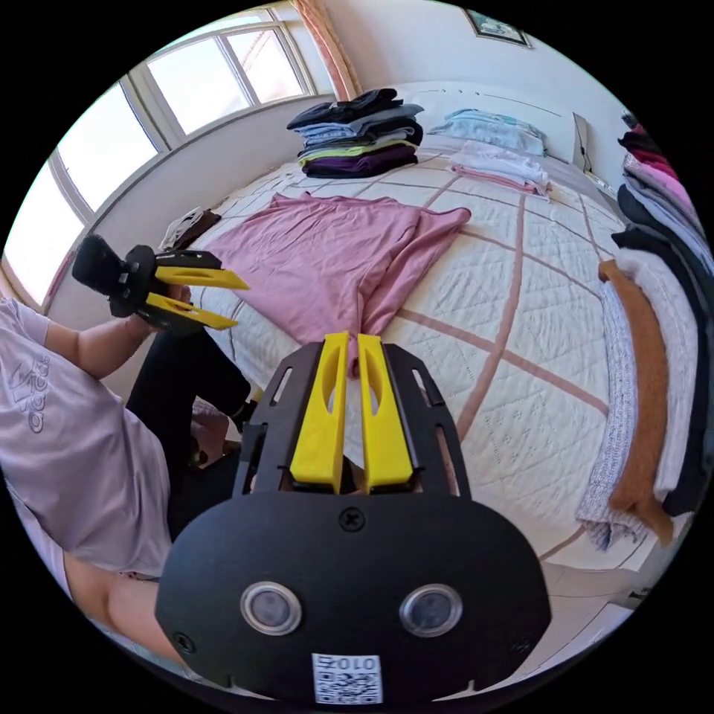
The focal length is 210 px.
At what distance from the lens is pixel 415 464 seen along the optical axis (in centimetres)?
6.2

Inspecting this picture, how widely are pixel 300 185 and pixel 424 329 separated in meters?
0.707

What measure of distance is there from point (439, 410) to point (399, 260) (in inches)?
8.71

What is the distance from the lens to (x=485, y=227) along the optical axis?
0.256 m

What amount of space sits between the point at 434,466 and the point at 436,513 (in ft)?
0.059

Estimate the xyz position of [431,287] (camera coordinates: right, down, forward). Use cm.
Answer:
(8.5, -9.0, 22.1)

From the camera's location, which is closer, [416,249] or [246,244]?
[416,249]

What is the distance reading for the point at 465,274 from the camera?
0.720ft

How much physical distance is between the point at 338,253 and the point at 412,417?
27.7 centimetres

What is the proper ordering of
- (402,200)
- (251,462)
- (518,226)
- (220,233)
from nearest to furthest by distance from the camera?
(251,462)
(518,226)
(402,200)
(220,233)

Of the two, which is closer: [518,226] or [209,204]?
[518,226]

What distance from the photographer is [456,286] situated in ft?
0.703

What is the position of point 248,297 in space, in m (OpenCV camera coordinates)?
(-0.172, -0.107, 0.292)

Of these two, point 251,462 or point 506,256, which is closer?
point 251,462

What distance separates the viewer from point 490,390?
0.531 feet

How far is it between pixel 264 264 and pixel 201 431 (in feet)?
1.744

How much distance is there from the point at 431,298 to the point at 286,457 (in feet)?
0.695

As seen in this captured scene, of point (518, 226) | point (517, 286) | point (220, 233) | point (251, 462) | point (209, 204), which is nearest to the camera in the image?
point (251, 462)

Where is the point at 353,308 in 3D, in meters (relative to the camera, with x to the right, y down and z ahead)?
(-0.005, -0.062, 0.222)

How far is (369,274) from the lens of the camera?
0.229 m

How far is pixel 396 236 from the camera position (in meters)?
0.270

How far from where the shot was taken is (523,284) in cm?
19.6

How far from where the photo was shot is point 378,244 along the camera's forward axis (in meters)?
0.268
